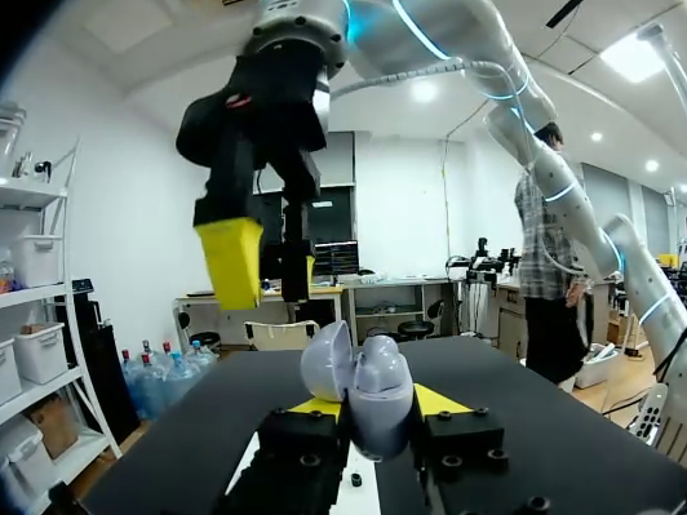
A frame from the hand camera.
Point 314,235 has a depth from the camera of 310 centimetres.
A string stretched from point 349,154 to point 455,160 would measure 126 centimetres.
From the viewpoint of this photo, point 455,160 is 293 centimetres away.
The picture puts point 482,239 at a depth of 212 centimetres.
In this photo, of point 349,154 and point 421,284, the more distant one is point 349,154.
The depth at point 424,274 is 288 centimetres.
